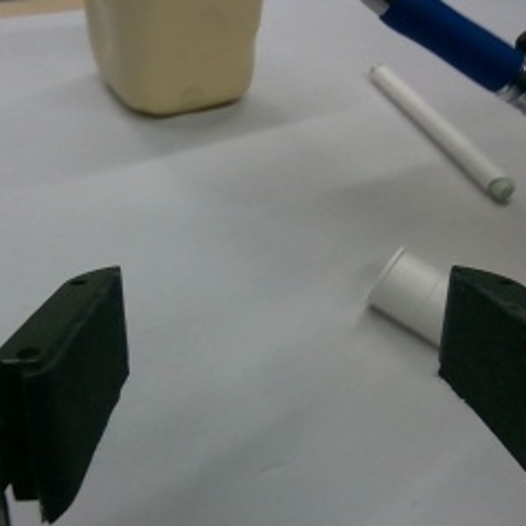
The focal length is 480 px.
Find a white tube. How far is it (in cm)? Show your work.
Pixel: (408, 294)
Opposite edges: (399, 325), (435, 267)
Size in pixels = √((435 - 399)² + (325 - 267)²) = 68 px
Physical size ≈ 2.5 cm
Distance from the camera = focal length × physical size / size in pixels = 480 × 2.5 / 68 = 17.6 cm
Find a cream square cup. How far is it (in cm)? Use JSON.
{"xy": [172, 51], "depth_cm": 24.4}
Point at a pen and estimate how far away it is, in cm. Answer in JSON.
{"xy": [459, 40], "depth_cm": 12.2}
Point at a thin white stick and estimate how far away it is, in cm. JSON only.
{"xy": [441, 132], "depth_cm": 28.2}
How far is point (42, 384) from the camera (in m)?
0.07
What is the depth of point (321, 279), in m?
0.20
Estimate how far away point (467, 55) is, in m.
0.12
